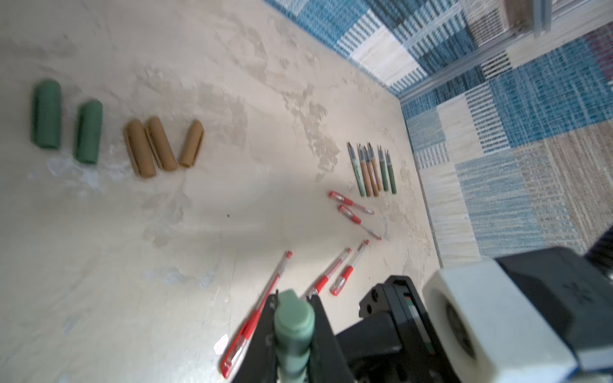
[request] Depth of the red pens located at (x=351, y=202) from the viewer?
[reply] 44.5 cm
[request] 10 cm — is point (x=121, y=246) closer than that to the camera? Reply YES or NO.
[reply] NO
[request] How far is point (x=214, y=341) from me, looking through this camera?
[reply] 23.3 cm
